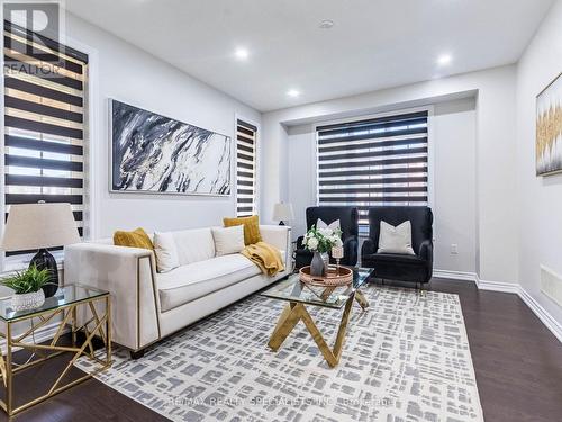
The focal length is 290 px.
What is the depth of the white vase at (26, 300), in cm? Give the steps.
Edges: (11, 304), (45, 297)
Physical span ≈ 20.4 cm
Apparent span = √((45 - 11)² + (304 - 297)²) = 35 px
Depth = focal length × physical span / apparent span = 290 × 20.4 / 35 = 169.0 cm
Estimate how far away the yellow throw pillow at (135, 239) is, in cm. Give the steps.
Edges: (112, 236), (152, 241)
Physical span ≈ 34.0 cm
Apparent span = √((152 - 112)² + (241 - 236)²) = 40 px
Depth = focal length × physical span / apparent span = 290 × 34.0 / 40 = 246.5 cm
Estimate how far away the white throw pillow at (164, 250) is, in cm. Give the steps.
Edges: (161, 232), (168, 271)
Physical span ≈ 38.7 cm
Apparent span = √((168 - 161)² + (271 - 232)²) = 40 px
Depth = focal length × physical span / apparent span = 290 × 38.7 / 40 = 280.6 cm
